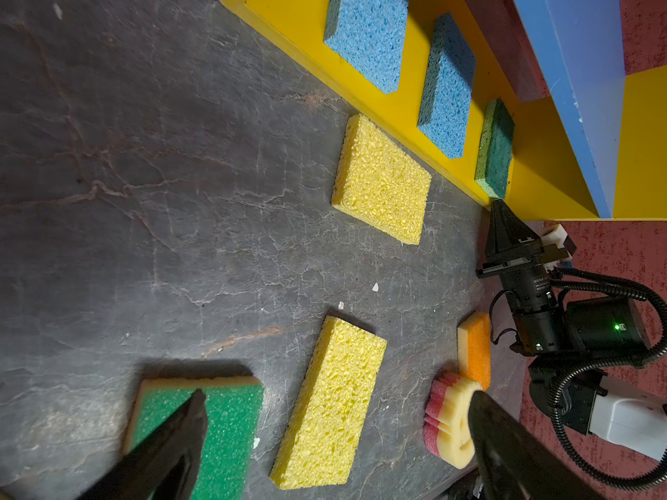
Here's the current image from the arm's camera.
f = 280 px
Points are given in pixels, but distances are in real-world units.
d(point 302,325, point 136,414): 112 mm
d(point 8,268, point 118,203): 47 mm
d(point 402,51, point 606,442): 824 mm
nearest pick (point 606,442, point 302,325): point 302,325
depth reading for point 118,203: 145 mm
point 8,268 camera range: 122 mm
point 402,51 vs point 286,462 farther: point 402,51
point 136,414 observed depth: 146 mm
